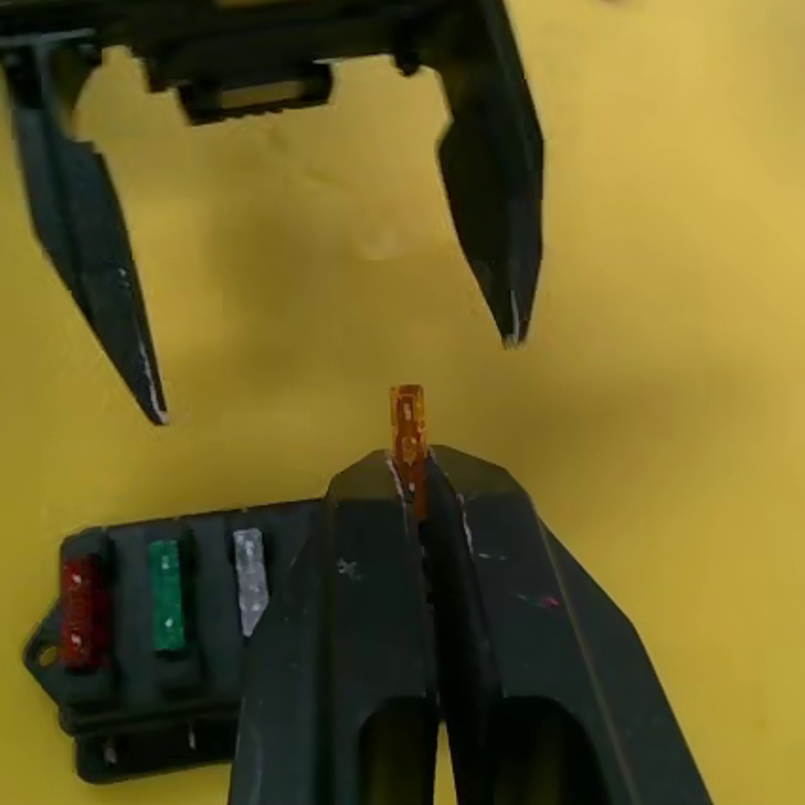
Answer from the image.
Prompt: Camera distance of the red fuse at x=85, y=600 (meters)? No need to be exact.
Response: 0.14

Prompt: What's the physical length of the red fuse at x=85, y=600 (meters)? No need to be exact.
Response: 0.02

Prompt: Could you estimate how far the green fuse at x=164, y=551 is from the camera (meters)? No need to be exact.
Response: 0.15

